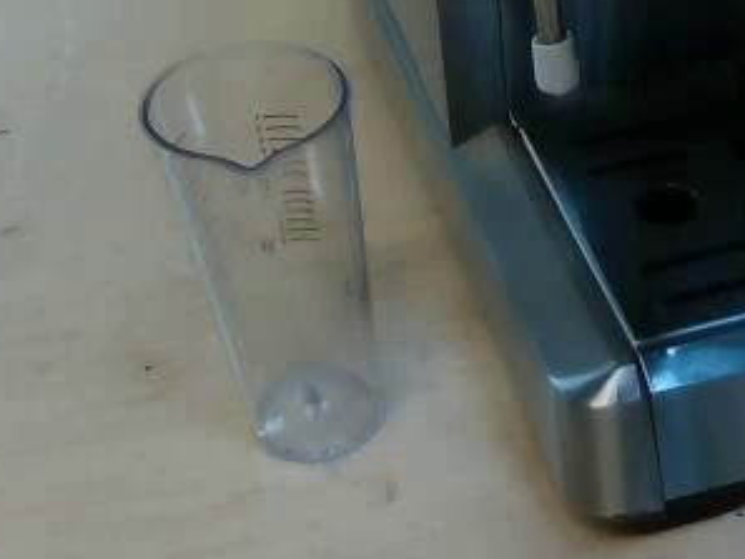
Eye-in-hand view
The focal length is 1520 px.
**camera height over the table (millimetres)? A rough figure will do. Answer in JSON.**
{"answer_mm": 324}

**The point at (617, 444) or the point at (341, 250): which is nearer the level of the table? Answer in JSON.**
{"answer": "point at (617, 444)"}

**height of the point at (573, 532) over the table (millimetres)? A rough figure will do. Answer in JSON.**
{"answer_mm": 0}

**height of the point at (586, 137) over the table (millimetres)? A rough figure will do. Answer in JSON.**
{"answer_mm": 55}

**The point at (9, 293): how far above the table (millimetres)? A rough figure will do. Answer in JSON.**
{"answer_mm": 0}

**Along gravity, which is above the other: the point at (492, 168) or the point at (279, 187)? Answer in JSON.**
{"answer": "point at (279, 187)"}

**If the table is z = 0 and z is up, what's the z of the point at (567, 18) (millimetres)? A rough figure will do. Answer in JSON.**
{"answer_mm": 94}

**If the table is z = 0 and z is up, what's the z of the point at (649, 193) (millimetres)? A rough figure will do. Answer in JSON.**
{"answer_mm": 54}

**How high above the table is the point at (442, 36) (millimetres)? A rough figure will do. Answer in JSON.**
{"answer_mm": 82}

